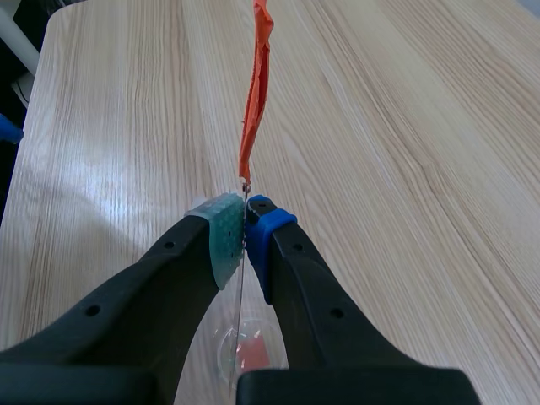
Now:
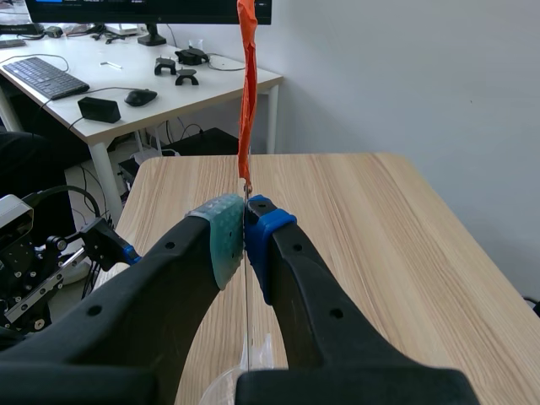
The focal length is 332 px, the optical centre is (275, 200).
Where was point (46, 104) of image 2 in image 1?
out of view
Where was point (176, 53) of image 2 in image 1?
out of view
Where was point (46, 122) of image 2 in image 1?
out of view
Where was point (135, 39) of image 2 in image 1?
out of view
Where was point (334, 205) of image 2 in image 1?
[320, 16]
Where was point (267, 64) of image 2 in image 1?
out of view
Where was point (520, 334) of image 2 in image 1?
out of view
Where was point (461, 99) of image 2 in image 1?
out of view
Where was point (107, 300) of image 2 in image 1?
on the gripper
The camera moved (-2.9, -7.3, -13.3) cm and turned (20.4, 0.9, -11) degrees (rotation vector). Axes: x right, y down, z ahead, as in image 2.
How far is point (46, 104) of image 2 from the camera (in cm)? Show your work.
In image 1: out of view, so can't triangulate
Depth ~ 97.8 cm
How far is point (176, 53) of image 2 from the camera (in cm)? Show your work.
In image 1: out of view, so can't triangulate
Depth ~ 131.3 cm
